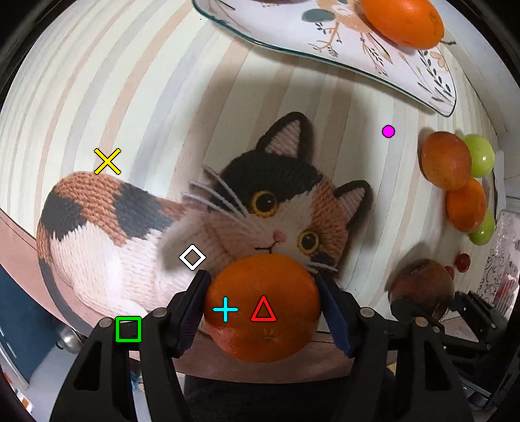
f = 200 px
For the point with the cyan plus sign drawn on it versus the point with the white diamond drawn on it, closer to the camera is the point with the cyan plus sign drawn on it.
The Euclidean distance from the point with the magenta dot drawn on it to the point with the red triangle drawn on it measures 15.9 centimetres.
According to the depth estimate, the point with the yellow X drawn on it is 9.9 centimetres from the camera.
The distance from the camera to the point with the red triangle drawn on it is 8.2 centimetres.
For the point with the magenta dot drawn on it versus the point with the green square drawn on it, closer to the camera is the point with the green square drawn on it.
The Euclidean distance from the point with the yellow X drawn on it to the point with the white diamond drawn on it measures 8.9 centimetres.
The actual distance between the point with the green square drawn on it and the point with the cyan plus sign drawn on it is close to 4.6 centimetres.
